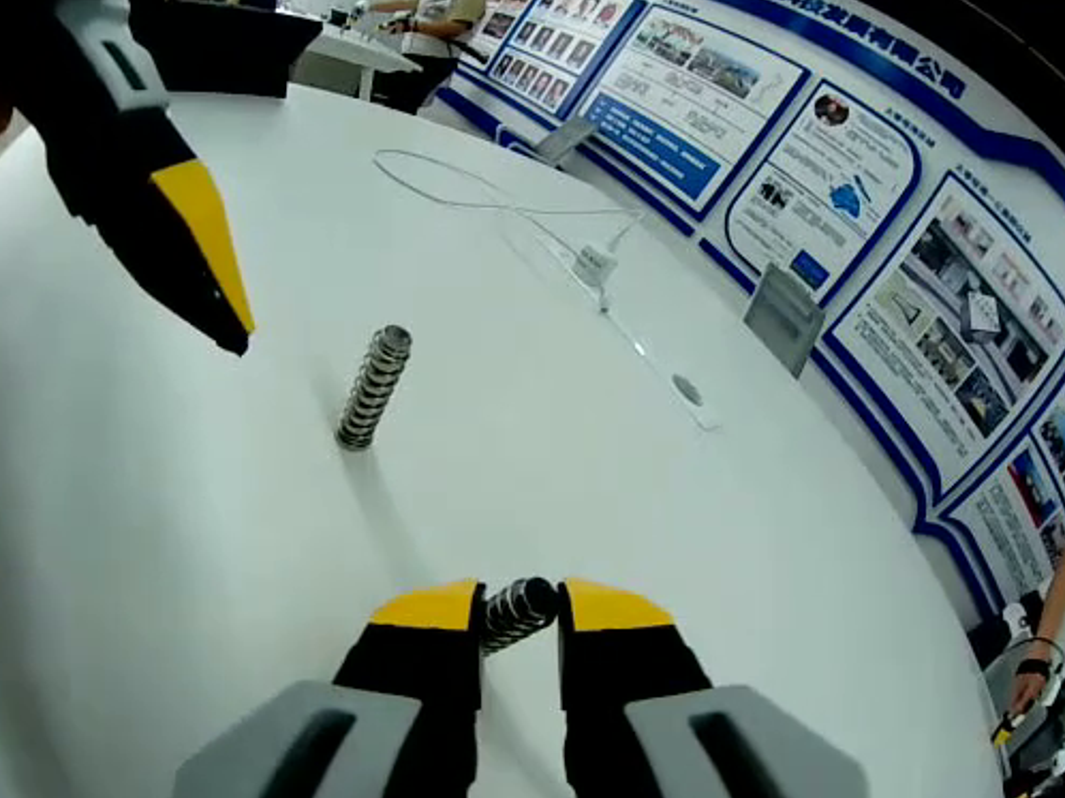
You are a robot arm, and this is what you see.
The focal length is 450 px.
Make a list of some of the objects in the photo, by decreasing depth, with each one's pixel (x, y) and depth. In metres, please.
1. information poster: [685, 99]; 2.089 m
2. information poster: [839, 170]; 1.564 m
3. white power adapter: [593, 264]; 0.468 m

